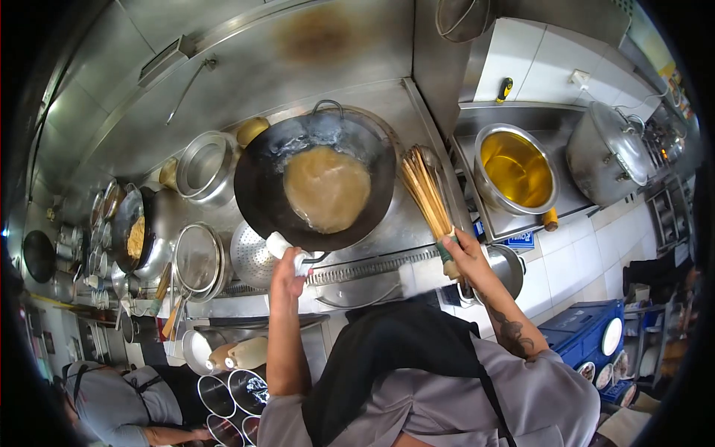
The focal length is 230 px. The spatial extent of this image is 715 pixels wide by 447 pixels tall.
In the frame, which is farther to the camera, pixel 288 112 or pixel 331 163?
pixel 288 112

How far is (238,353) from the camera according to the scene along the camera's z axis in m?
0.51

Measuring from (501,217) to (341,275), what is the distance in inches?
21.93

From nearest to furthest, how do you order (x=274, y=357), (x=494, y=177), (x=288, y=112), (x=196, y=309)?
(x=274, y=357) < (x=494, y=177) < (x=196, y=309) < (x=288, y=112)

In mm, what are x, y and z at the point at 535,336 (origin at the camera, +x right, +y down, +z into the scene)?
(338, 224, 297)

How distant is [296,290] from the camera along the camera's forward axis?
1.454 ft

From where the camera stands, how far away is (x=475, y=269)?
367 millimetres

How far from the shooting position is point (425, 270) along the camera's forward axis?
635 mm

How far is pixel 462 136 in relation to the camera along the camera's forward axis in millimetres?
706

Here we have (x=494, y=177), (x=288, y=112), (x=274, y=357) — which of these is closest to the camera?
(x=274, y=357)

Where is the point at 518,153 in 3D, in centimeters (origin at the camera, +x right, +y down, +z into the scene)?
(46.7, -19.1, 53.5)

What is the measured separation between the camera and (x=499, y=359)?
21.5 cm

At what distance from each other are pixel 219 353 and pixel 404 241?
69.5 centimetres

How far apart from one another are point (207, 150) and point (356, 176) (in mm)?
773

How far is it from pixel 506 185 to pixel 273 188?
70.8 cm

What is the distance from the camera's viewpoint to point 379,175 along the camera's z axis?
65.2 centimetres

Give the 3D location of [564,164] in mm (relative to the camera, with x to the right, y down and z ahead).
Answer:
(865, -226, 657)

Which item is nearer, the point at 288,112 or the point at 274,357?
the point at 274,357

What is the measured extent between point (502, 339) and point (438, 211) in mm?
289

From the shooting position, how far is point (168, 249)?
0.84m

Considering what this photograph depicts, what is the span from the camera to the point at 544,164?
51.1cm

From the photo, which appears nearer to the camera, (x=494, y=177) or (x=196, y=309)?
(x=494, y=177)

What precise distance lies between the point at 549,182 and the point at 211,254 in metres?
1.13
